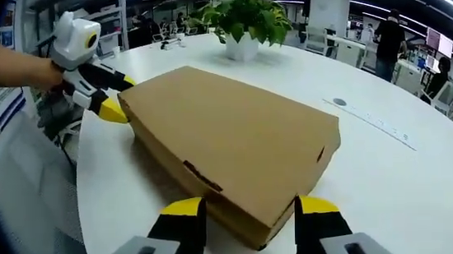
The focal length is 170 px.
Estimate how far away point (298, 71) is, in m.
0.615
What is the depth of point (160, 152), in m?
0.155
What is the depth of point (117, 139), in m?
0.268
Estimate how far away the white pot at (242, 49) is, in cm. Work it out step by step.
Physical span ≈ 13.4 cm
Edges: (226, 46), (258, 46)
Span in the image = 258 - 226 = 32 px
Distance from the camera = focal length × physical span / span in the image = 170 × 13.4 / 32 = 71.2 cm
